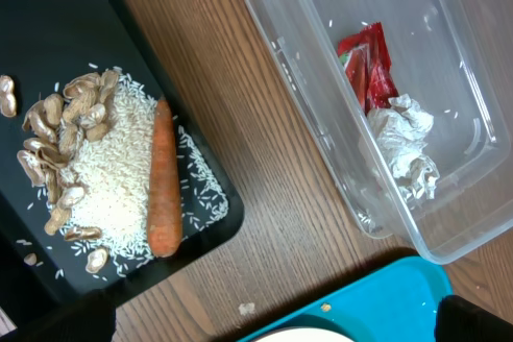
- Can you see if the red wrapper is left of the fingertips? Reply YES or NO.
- NO
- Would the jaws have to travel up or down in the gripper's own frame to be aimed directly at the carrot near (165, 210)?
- down
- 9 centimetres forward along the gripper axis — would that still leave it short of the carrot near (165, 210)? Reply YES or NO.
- YES
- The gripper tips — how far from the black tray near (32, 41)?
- 28.7 centimetres
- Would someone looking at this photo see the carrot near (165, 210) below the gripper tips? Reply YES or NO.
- NO
